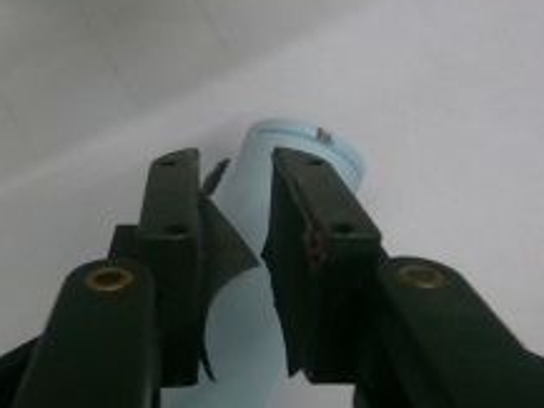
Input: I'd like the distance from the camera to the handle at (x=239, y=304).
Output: 11 centimeters
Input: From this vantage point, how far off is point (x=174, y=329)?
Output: 8 centimeters
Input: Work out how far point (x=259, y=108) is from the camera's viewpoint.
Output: 16 centimeters
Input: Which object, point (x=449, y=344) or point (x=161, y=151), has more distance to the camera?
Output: point (x=161, y=151)
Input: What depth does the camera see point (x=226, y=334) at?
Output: 11 centimeters
